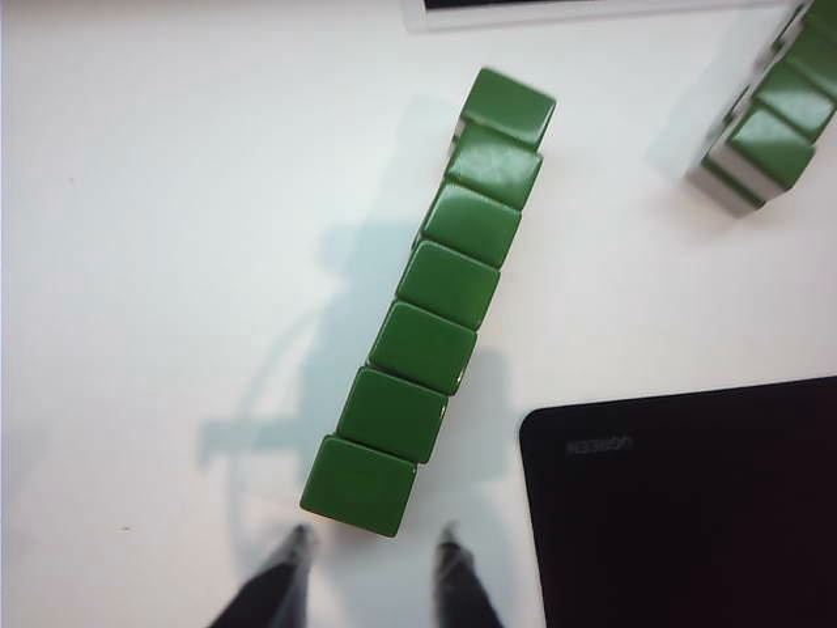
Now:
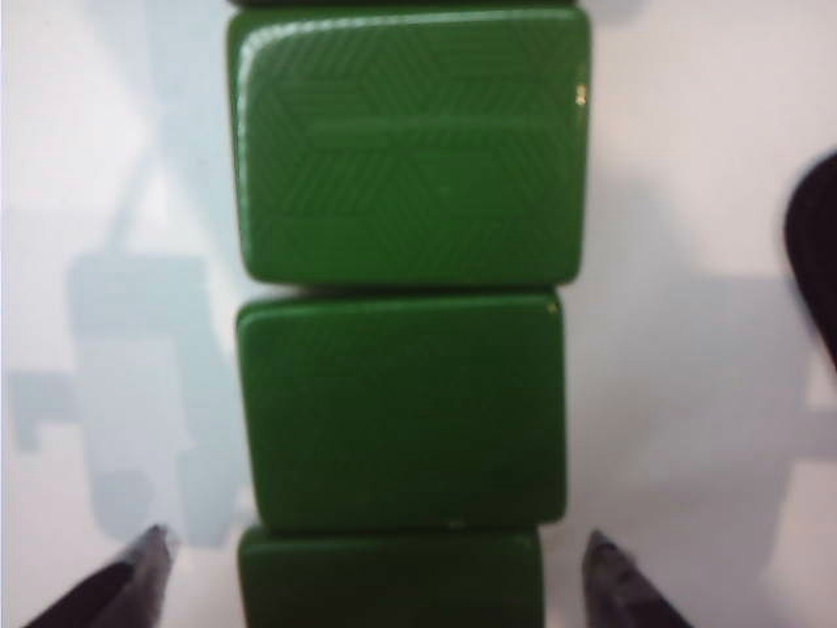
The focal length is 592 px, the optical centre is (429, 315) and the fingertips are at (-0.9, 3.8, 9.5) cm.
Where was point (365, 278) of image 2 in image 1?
[401, 369]
